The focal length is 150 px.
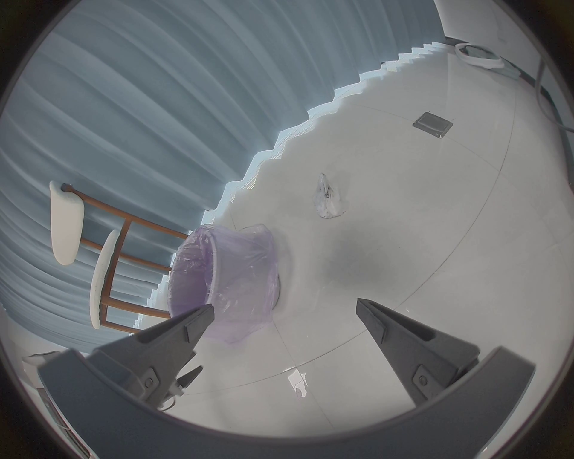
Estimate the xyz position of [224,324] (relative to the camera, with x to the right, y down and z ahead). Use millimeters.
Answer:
(-114, 175, 246)

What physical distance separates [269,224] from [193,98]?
24.01 inches

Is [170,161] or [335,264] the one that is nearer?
[335,264]

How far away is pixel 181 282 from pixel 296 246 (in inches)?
13.54

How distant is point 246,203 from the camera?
0.697m

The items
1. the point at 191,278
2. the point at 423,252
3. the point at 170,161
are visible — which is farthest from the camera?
the point at 170,161

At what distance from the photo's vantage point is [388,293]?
293 mm

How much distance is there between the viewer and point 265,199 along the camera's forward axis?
2.073ft

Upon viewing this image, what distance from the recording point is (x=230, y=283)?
0.251 metres

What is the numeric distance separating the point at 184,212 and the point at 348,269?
31.68 inches

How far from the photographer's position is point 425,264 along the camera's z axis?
0.879 ft

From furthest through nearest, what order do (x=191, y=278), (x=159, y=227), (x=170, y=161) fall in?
1. (x=159, y=227)
2. (x=170, y=161)
3. (x=191, y=278)

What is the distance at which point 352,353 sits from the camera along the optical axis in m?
0.278

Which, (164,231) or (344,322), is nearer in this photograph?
(344,322)

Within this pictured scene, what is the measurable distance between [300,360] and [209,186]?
0.801 metres

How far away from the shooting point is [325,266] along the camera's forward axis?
397 mm

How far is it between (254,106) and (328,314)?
0.817 m

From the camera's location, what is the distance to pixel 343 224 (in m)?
0.413

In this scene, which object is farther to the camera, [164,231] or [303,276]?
[164,231]

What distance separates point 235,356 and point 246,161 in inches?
33.16

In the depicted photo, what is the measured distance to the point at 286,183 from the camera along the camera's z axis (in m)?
0.600

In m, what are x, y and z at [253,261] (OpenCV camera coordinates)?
(-0.065, 0.064, 0.307)

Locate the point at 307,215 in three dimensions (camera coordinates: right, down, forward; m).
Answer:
(0.067, -0.046, 0.489)
